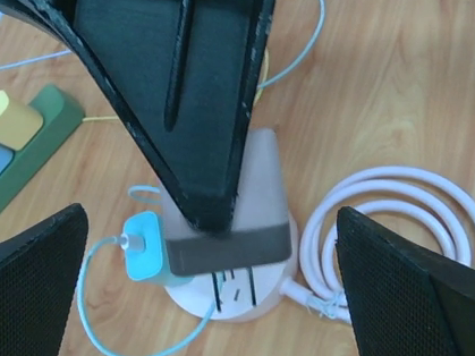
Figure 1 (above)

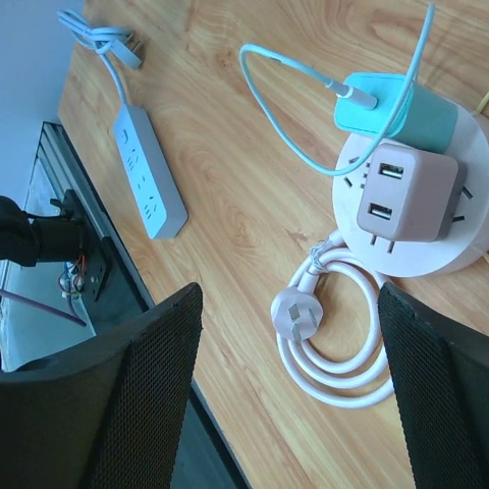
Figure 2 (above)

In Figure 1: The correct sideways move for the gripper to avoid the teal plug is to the right.
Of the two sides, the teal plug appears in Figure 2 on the right.
